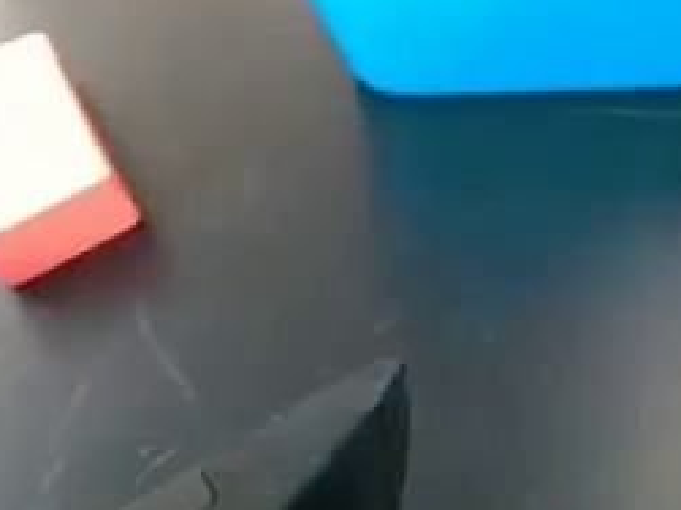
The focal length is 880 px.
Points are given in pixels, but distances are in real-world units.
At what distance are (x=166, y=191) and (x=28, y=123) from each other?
1.22 inches

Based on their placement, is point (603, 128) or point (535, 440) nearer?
point (535, 440)

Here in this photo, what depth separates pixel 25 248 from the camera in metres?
0.194

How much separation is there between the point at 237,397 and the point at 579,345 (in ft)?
0.204

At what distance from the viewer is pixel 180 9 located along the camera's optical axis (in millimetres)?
251

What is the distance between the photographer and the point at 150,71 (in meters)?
0.236

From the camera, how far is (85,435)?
6.76 inches

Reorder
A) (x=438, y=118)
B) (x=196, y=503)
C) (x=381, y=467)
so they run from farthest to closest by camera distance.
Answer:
(x=438, y=118), (x=381, y=467), (x=196, y=503)

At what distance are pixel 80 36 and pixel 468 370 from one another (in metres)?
0.153

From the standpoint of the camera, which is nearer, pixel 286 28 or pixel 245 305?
pixel 245 305

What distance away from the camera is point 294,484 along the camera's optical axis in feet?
0.242

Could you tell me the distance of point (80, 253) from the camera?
0.201 metres

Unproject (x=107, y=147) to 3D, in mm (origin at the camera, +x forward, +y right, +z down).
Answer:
(221, -52, -25)

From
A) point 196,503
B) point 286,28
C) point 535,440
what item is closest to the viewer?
point 196,503

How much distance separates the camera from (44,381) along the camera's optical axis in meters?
0.182

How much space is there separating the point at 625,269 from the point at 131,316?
0.317ft

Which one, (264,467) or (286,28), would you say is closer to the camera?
(264,467)

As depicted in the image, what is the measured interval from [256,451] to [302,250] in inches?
4.14

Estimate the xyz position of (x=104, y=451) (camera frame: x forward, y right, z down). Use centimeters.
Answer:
(16.8, -4.0, 3.5)

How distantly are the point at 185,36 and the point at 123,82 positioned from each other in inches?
0.80

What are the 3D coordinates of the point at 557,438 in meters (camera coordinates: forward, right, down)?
(0.143, 0.036, 0.031)

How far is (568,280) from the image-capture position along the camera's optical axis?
161mm

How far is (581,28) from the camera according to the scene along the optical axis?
169 mm
